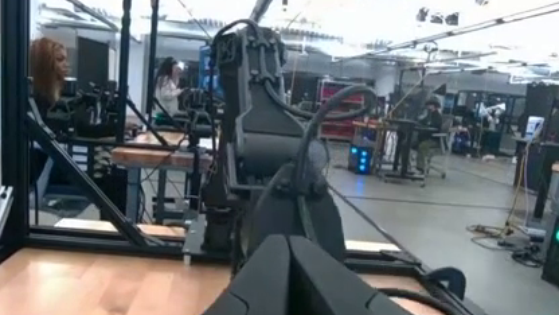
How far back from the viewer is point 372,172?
5.500 m

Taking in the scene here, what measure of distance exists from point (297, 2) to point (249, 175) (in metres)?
4.911

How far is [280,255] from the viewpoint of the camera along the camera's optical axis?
88 millimetres

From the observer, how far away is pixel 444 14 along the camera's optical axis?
499.1 centimetres

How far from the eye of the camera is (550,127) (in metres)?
3.633

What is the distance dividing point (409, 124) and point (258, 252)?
18.447 feet

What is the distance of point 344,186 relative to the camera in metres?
4.942

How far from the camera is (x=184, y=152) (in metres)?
2.016

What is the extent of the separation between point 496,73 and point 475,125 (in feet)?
2.234

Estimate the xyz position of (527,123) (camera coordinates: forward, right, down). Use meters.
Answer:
(3.952, 2.147, -0.288)

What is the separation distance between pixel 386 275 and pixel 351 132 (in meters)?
4.850

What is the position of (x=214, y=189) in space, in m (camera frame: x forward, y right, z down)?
(0.747, -0.115, 0.056)

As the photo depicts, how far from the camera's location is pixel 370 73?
212.73 inches

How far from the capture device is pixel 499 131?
5456 millimetres

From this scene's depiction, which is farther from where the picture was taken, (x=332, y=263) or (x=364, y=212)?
(x=364, y=212)

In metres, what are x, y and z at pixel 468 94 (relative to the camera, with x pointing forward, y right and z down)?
(5.489, 2.275, -0.745)

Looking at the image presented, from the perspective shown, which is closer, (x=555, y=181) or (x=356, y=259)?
(x=356, y=259)

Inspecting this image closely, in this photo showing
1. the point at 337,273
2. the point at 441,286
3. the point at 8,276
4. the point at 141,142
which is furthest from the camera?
the point at 141,142

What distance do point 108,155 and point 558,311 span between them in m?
2.700

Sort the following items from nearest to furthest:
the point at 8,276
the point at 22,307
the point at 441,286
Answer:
the point at 22,307
the point at 8,276
the point at 441,286

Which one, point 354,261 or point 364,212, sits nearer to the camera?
point 354,261

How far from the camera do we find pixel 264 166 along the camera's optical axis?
1.275ft

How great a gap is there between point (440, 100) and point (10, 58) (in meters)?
5.358
